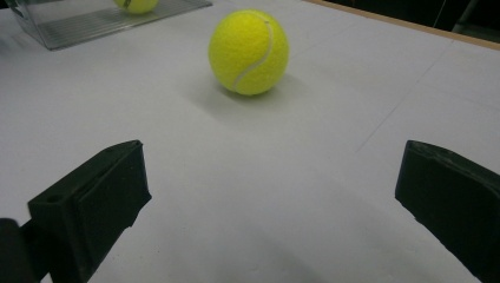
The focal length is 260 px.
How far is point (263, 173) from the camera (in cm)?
16.3
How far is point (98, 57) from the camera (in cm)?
27.4
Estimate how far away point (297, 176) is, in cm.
16.3
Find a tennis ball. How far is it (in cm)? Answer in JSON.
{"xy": [249, 43], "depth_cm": 18.3}
